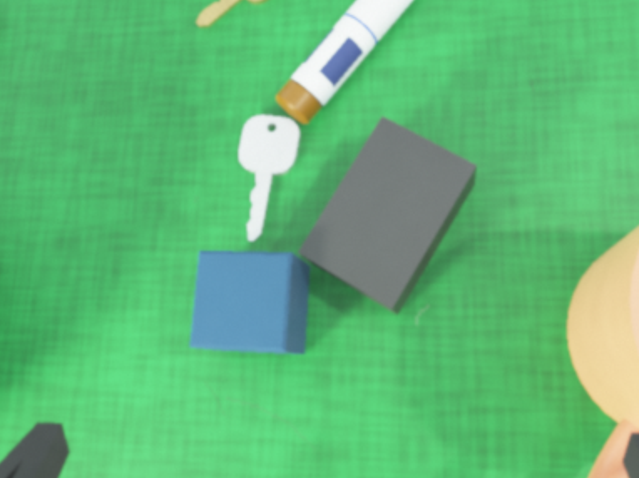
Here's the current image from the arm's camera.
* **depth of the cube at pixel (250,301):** 22.0 cm
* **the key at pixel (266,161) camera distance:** 25.8 cm
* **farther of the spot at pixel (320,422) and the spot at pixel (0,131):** the spot at pixel (0,131)
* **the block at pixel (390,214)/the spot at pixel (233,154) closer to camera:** the block at pixel (390,214)
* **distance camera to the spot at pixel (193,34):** 27.8 cm
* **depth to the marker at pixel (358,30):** 24.9 cm
